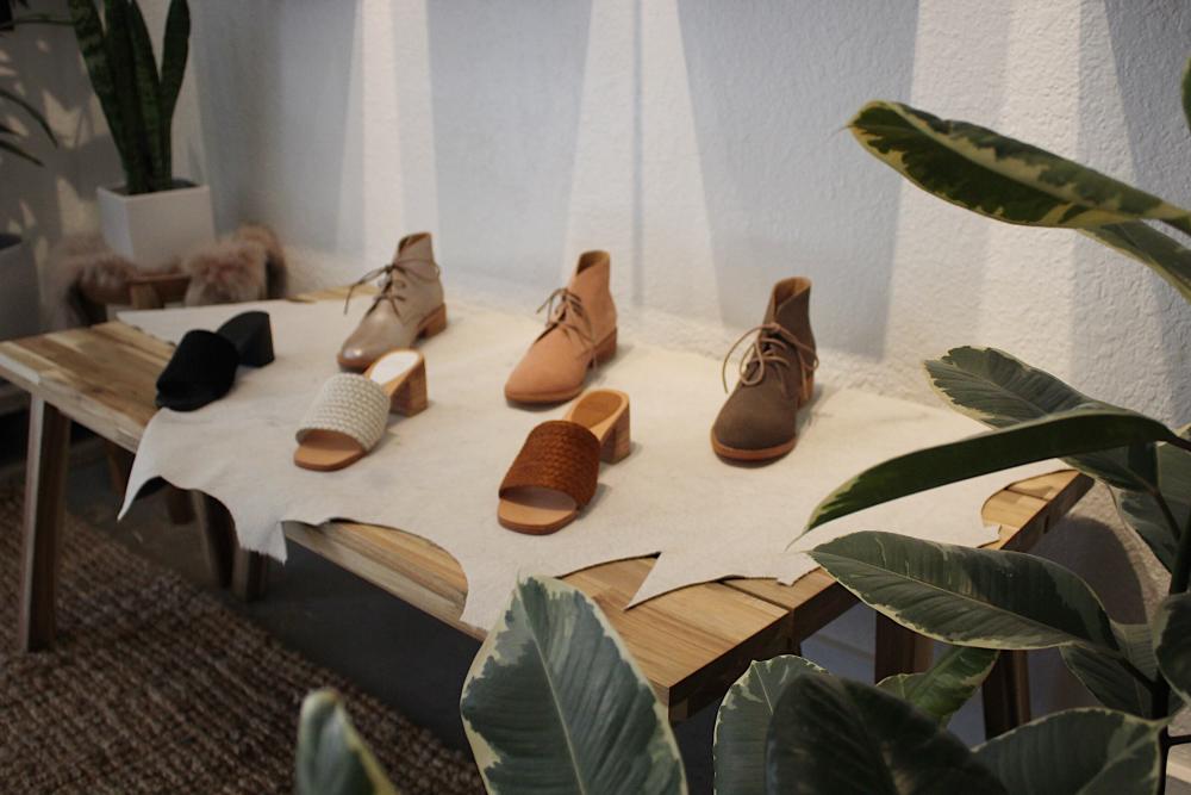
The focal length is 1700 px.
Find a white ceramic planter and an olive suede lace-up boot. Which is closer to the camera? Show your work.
White ceramic planter: at (156, 223), depth ≈ 273.0 cm
Olive suede lace-up boot: at (771, 379), depth ≈ 189.3 cm
Compare the depths: 189.3 < 273.0
Closer: olive suede lace-up boot
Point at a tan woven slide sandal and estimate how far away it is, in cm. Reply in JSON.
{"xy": [563, 464], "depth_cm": 174.3}
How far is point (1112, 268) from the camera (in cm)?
186.1
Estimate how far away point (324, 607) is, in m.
2.582
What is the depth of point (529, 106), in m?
2.375
